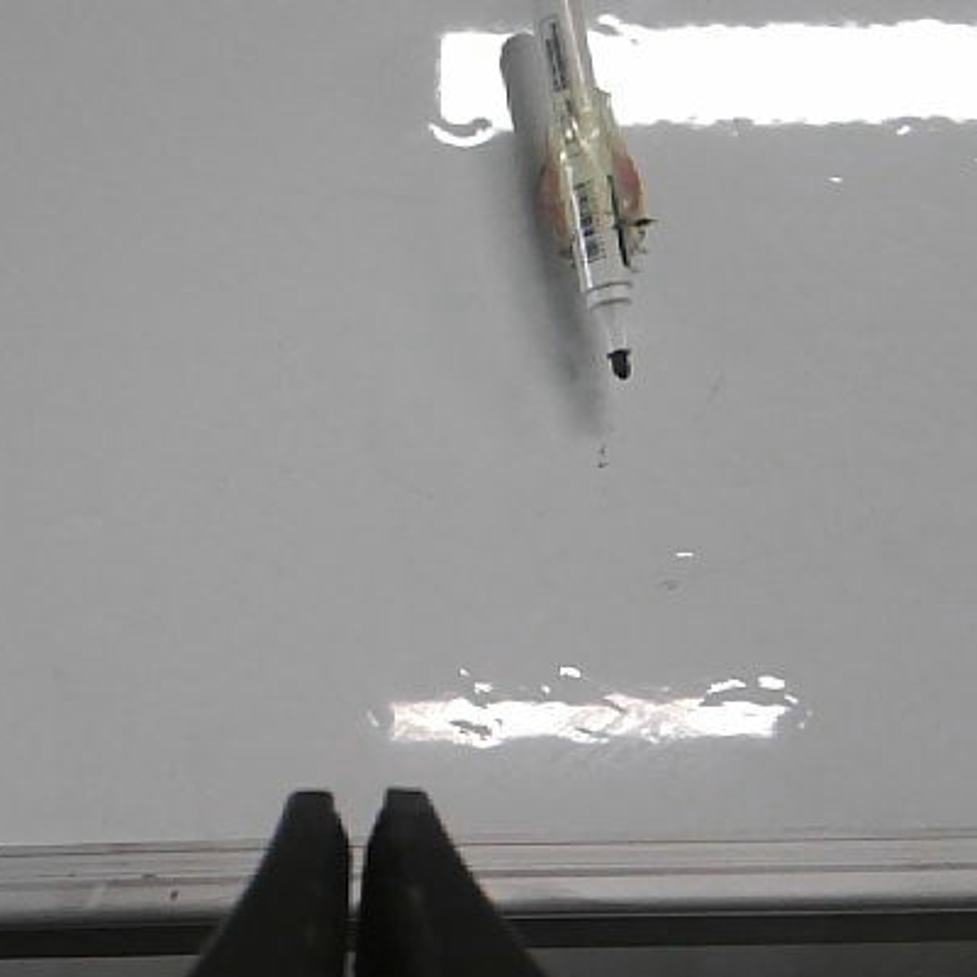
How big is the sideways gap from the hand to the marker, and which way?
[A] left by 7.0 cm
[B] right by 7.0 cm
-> [B]
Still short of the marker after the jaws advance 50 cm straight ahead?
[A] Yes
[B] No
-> [B]
